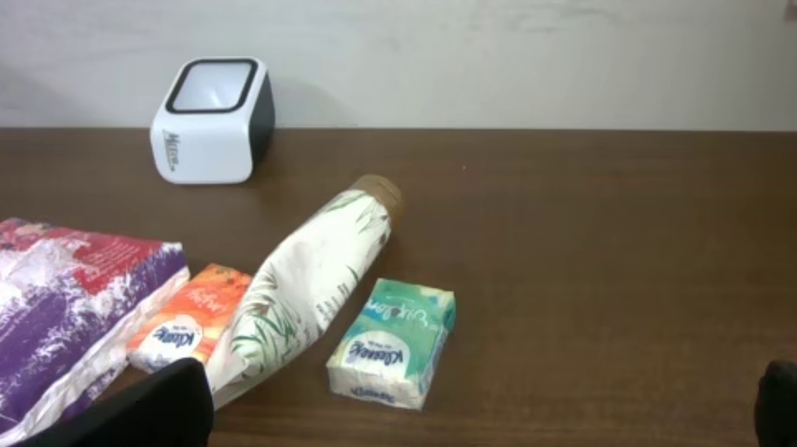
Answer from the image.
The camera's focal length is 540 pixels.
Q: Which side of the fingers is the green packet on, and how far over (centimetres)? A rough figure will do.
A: 5 to the left
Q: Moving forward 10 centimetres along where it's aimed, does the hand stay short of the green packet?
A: Yes.
